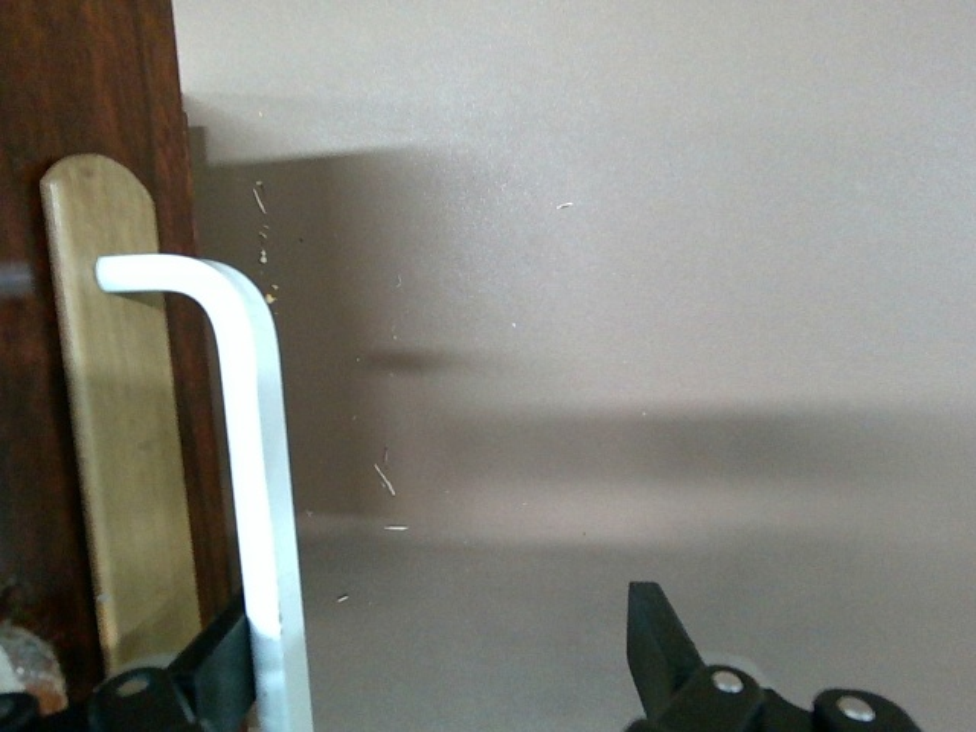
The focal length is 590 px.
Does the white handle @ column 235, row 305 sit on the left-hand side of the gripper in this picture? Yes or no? yes
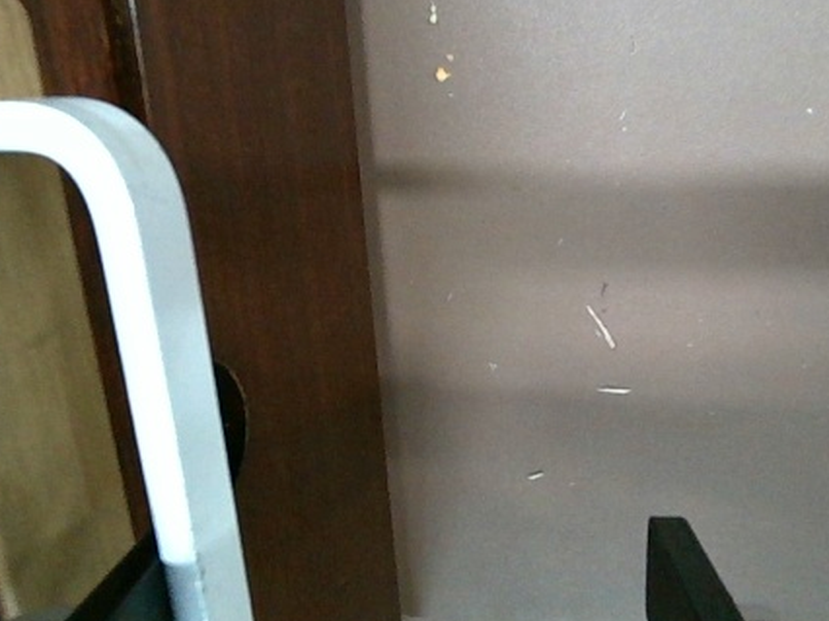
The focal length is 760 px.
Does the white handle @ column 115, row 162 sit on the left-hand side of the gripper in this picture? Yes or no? yes
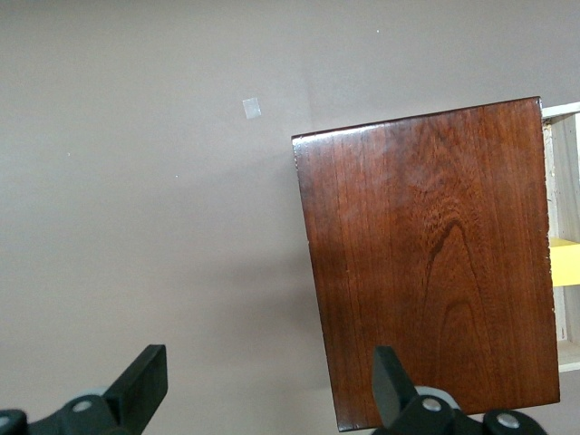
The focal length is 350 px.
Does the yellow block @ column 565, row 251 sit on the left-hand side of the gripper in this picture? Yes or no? no
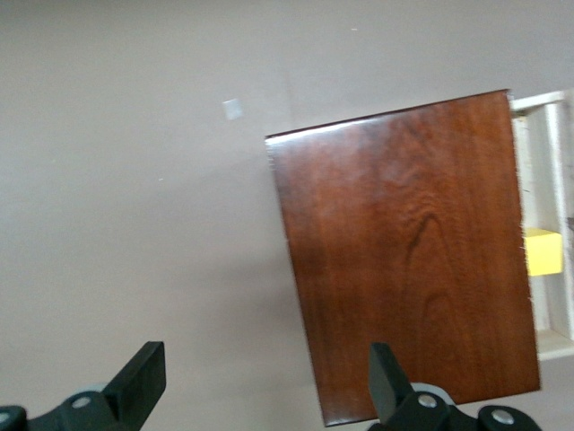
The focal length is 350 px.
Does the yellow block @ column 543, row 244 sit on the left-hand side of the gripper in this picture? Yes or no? no
